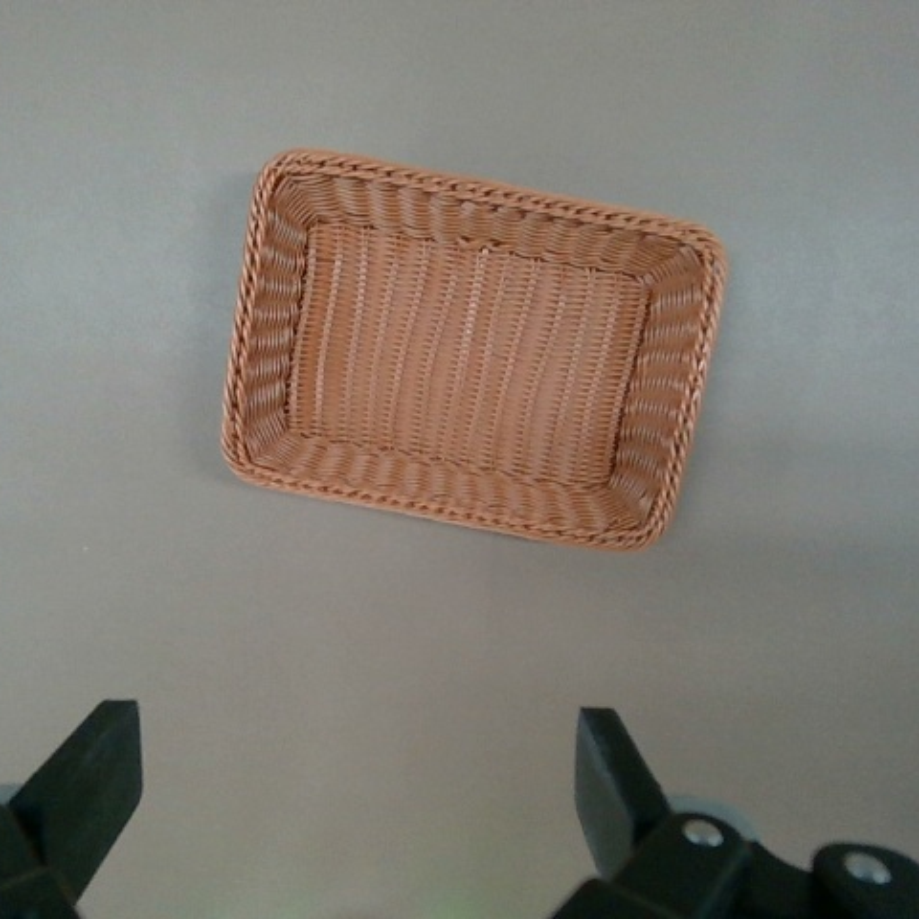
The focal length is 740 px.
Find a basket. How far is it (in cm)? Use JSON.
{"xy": [462, 349], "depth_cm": 60.1}
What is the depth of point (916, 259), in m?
0.583
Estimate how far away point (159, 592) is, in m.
0.639
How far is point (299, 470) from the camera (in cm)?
57.5
